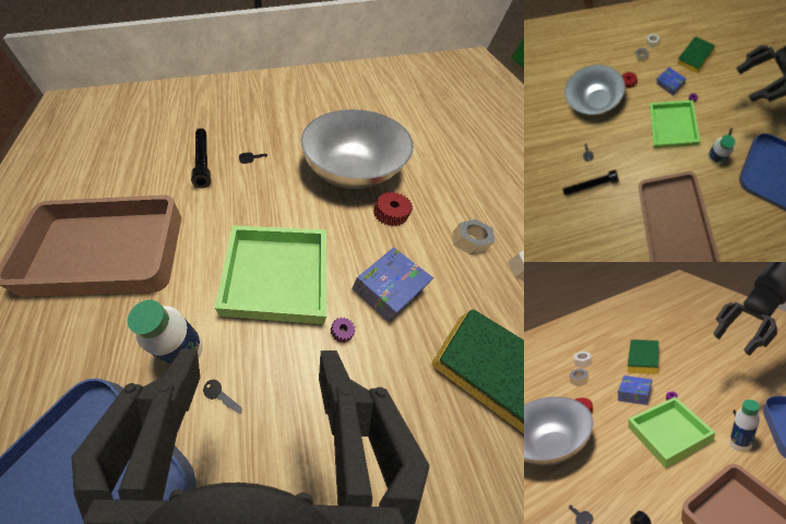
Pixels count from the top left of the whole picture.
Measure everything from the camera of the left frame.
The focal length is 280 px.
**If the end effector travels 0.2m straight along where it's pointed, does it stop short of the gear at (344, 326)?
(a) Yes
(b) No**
(b) No

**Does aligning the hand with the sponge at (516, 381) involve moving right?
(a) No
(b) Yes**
(b) Yes

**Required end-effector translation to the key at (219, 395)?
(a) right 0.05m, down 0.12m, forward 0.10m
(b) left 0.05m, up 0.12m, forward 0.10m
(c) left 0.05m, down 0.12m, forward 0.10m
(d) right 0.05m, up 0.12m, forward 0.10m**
(c) left 0.05m, down 0.12m, forward 0.10m

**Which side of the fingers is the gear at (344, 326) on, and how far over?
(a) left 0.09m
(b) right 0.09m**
(b) right 0.09m

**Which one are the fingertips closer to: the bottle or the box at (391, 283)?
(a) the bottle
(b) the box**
(a) the bottle

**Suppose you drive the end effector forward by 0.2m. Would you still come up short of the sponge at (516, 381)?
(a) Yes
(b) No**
(b) No

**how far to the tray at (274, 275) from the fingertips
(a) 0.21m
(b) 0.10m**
(a) 0.21m

